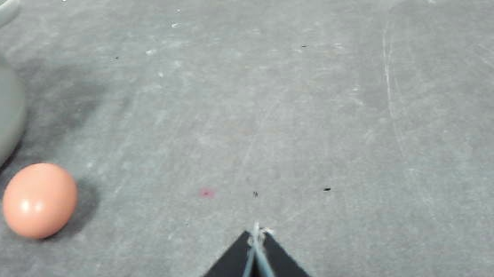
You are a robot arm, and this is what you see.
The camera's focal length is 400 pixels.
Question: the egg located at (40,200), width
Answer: Something like 0.044 meters.

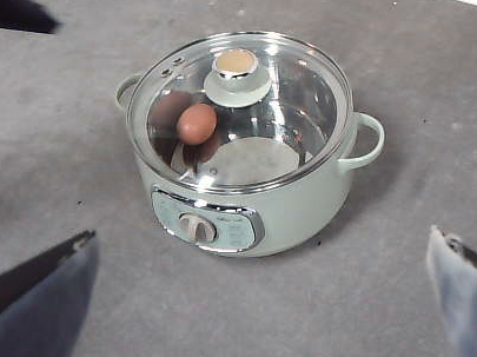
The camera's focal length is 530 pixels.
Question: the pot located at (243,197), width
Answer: Something like 0.232 meters.

